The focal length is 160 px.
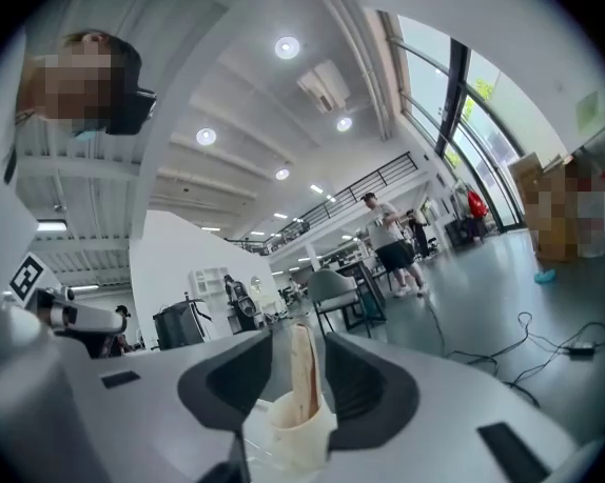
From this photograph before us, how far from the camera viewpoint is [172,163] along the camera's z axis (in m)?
4.86

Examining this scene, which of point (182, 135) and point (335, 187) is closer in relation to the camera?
point (182, 135)

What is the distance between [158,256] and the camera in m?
2.79

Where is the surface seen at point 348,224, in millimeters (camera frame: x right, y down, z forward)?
(1848, -693, 6272)

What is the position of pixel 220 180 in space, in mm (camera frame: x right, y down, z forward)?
(-3769, -2885, 6709)

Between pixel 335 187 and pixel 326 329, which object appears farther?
pixel 335 187

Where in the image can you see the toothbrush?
(300,388)

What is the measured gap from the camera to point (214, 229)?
8713 millimetres

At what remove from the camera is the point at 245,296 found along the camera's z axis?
3442mm

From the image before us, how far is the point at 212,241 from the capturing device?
4.36 m

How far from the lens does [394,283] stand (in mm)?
2955

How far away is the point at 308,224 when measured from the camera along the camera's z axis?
24.776 ft

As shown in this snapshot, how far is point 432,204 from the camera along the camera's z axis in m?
4.81

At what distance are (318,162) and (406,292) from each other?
6528 mm

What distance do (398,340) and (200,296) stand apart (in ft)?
12.94

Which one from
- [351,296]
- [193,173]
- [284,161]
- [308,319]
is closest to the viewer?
[351,296]

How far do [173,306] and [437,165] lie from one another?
697.2 centimetres

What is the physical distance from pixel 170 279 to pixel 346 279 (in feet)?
12.03
